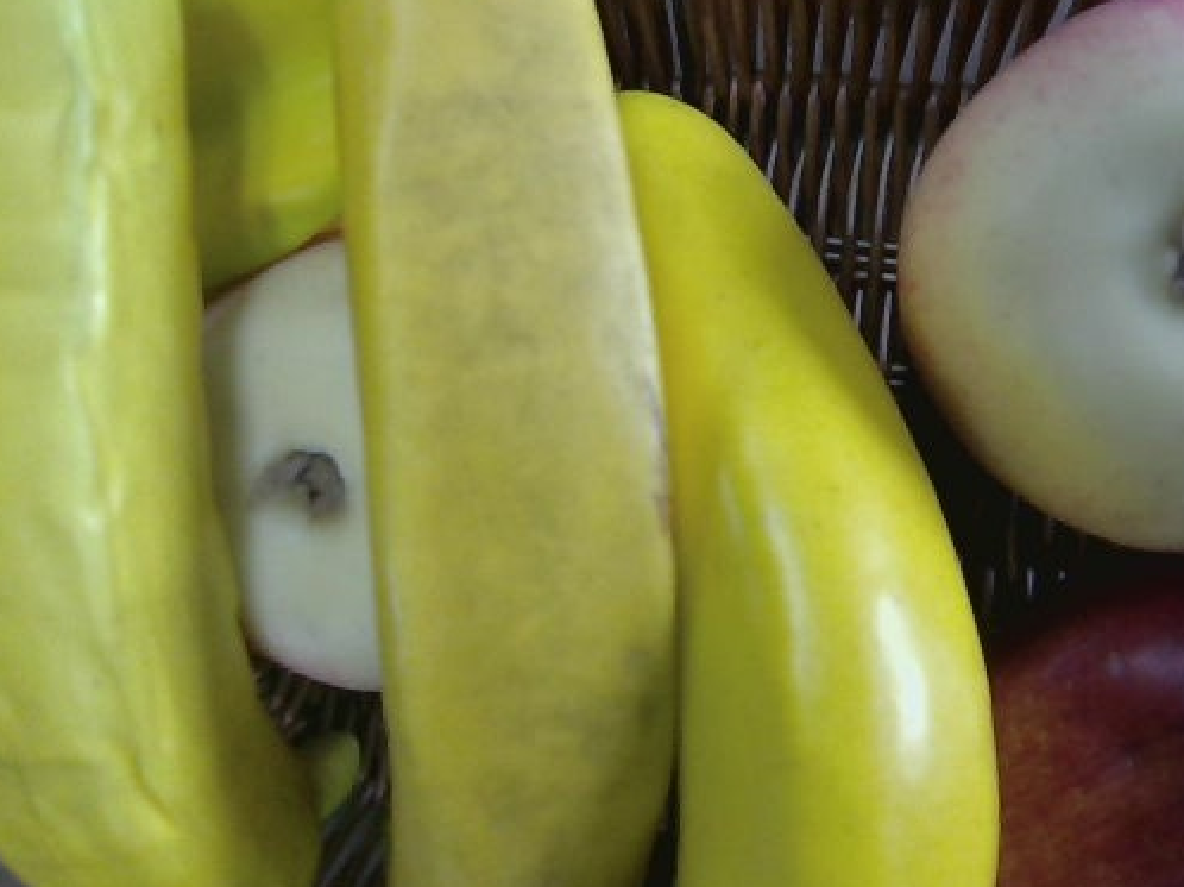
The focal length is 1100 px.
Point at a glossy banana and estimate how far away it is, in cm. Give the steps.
Pixel: (507, 360)
Edges: (362, 396), (657, 378)
Apparent span = sqrt((657 - 362)^2 + (396 - 378)^2) = 296 px
Real span ≈ 3.1 cm
Depth = focal length * real span / apparent span = 1100 * 3.1 / 296 = 11.5 cm
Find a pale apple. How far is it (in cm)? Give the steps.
Pixel: (281, 355)
Edges: (271, 268), (308, 673)
Apparent span = sqrt((308 - 271)^2 + (673 - 268)^2) = 407 px
Real span ≈ 5.9 cm
Depth = focal length * real span / apparent span = 1100 * 5.9 / 407 = 15.9 cm
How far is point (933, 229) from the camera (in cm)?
15.5
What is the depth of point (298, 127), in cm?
17.0
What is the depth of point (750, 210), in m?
0.135
